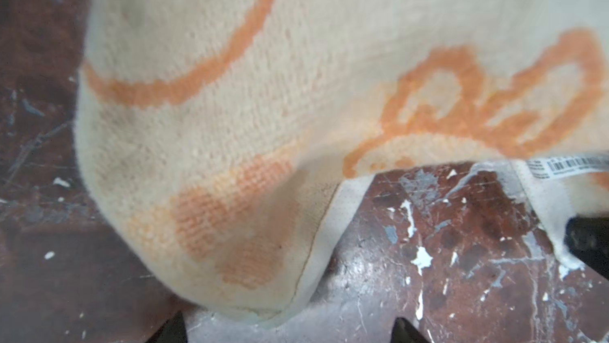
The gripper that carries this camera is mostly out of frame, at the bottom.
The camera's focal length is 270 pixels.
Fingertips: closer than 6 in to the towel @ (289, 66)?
yes
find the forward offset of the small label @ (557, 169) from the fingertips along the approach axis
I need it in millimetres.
about 56 mm
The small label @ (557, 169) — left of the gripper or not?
no
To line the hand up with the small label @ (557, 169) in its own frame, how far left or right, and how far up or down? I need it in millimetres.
right by 131 mm, up by 32 mm
